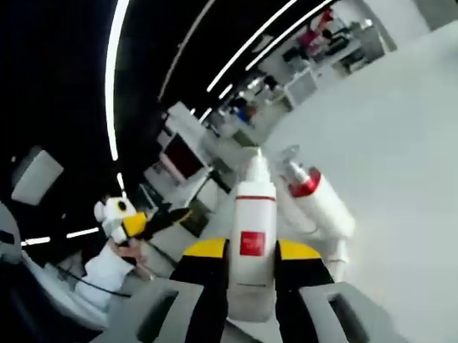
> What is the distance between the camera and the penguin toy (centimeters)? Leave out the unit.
24.3
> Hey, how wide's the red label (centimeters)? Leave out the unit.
1.4
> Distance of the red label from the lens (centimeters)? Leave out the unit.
10.0
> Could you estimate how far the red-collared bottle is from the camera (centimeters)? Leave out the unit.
19.2
